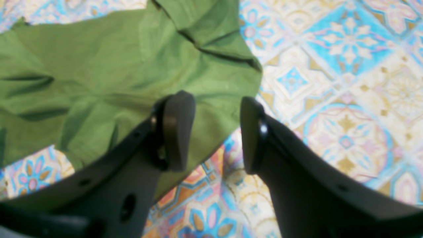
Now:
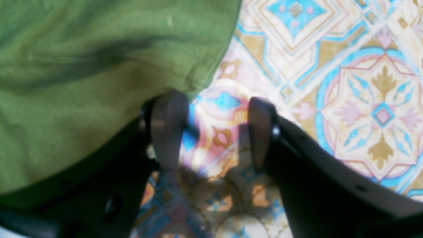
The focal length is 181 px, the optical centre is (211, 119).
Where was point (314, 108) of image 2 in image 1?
[302, 135]
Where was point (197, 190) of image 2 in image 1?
[230, 176]
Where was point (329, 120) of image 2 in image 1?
[311, 142]
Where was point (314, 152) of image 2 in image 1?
on the gripper
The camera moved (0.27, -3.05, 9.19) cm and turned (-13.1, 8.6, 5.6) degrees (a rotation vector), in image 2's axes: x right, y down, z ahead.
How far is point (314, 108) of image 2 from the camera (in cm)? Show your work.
Same point in image 1: (302, 135)
Lens distortion: small
With the camera's turn undone = (302, 135) rotated by (13.1, -8.6, -5.6) degrees = (270, 86)
Shift in x = 270 - 314 = -44 px
Pixels from centre = 270 - 211 = 59 px
Depth = (focal length * move right - pixels from centre * move ahead) / shift = (181 * 0.27 - 59 * 9.19) / (-44) = (48.87 - 542.21) / (-44) = -493.34 / (-44) = 11.2 cm
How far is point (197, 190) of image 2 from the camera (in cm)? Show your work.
Same point in image 1: (230, 176)
Lens distortion: small
With the camera's turn undone = (230, 176) rotated by (13.1, -8.6, -5.6) degrees = (206, 132)
Shift in y = 132 - 190 = -58 px
Pixels from centre = 132 - 119 = 13 px
Depth = (focal length * move down - pixels from centre * move ahead) / shift = (181 * (-3.05) - 13 * 9.19) / (-58) = (-552.05 - 119.47) / (-58) = -671.52 / (-58) = 11.6 cm
